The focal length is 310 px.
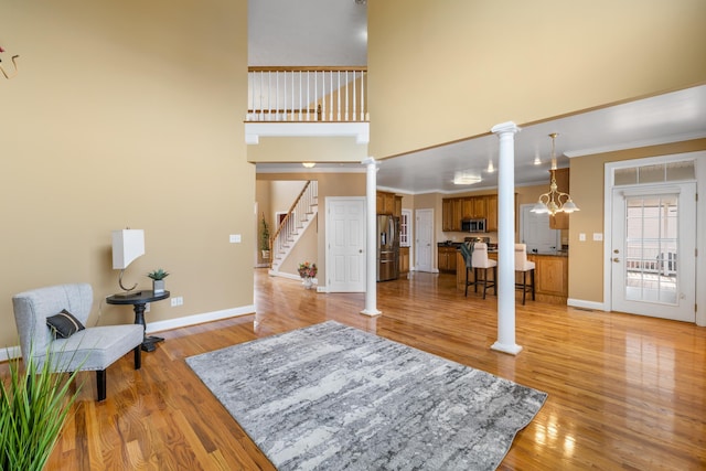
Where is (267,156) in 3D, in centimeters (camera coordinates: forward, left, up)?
(505, 139, 129)

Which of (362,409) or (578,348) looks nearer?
(362,409)

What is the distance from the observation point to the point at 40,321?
2.49m

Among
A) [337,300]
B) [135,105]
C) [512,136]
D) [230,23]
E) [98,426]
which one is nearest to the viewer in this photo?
[98,426]

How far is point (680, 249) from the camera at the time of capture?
450 centimetres

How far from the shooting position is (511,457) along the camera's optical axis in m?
1.90

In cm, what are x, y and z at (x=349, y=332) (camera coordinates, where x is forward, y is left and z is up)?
(417, 5, -131)

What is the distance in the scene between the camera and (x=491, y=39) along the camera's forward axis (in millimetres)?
3447

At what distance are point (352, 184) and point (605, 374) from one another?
525cm

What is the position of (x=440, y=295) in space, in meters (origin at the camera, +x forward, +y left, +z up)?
(6.55, -1.85, -1.26)

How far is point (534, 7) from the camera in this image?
312 centimetres

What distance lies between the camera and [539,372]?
3.00 metres

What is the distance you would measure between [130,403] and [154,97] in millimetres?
3691

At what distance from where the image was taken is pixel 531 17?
3146 mm

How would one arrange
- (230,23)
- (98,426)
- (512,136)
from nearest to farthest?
(98,426)
(512,136)
(230,23)

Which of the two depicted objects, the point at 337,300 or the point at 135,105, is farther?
the point at 337,300

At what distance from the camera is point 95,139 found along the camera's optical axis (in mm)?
3715

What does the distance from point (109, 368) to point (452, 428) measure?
10.8 feet

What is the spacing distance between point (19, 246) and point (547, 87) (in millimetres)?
5701

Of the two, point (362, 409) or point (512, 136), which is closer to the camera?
point (362, 409)

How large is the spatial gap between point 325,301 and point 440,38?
462cm

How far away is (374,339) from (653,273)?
445cm

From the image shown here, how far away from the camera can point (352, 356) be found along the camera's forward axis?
3359 millimetres
